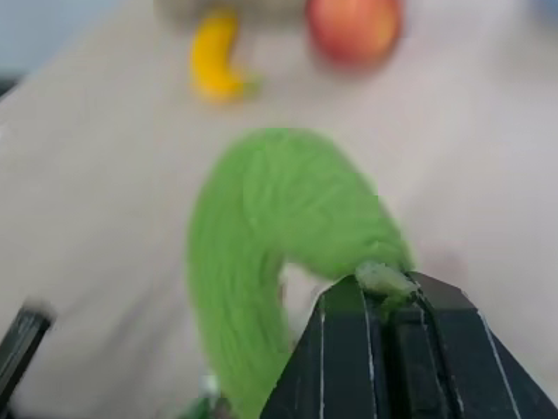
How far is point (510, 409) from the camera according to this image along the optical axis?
0.059 m

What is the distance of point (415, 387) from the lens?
0.063 meters

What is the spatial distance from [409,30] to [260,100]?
149 millimetres

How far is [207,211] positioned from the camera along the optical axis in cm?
10.9

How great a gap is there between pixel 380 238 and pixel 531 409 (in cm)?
4.4

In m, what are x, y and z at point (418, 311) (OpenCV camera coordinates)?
(0.020, 0.015, 0.077)

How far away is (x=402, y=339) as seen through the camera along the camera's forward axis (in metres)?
0.070

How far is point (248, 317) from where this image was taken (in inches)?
4.36

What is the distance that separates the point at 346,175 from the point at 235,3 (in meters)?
0.494

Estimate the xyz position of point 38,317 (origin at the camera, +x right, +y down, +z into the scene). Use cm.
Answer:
(-10.4, 4.7, 24.6)

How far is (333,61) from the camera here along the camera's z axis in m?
0.465

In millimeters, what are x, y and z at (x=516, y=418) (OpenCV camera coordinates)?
(26, 23, 58)

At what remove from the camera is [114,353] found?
0.336 meters

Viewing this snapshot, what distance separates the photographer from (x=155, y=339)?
33.6cm

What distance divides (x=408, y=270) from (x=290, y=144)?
3.4 cm

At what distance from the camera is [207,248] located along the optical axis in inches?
4.26
